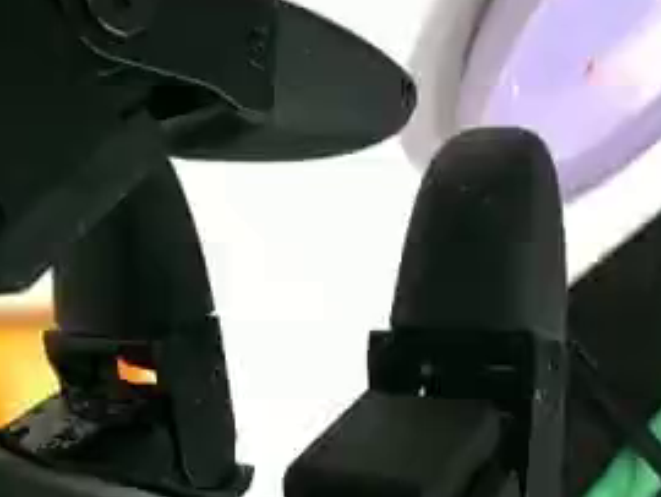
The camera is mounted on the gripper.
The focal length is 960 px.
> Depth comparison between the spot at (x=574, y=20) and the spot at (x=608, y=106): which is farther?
spot at (x=608, y=106)
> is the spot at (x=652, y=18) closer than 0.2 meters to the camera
no
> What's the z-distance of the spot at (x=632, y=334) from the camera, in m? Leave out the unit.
0.905
